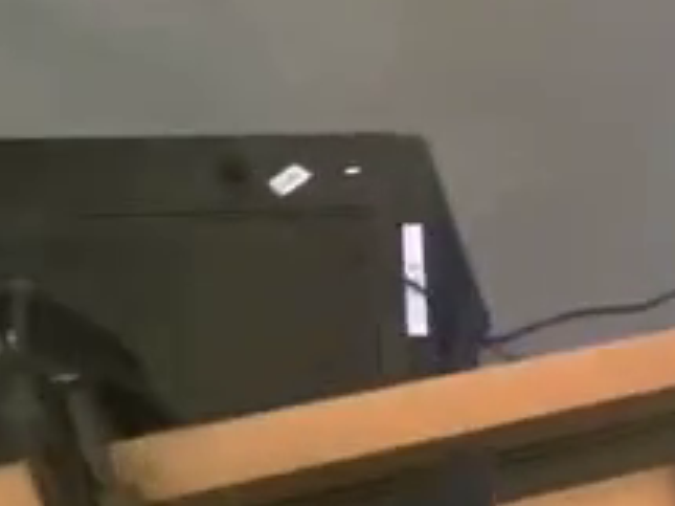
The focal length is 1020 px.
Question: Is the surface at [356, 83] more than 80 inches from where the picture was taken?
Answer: No.

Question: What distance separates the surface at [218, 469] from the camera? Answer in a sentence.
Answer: It's about 10.1 inches away.

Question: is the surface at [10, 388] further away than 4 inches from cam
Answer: Yes.

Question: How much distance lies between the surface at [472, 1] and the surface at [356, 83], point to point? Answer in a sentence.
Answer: It comes to 5.7 inches.

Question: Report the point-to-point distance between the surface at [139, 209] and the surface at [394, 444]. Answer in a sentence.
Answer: They're about 13.1 inches apart.

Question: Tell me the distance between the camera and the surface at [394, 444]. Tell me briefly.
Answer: Looks like 10.2 inches.

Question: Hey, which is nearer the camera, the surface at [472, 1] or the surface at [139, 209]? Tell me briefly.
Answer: Looks like the surface at [139, 209].

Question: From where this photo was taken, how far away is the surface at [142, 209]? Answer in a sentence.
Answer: That's 22.3 inches.

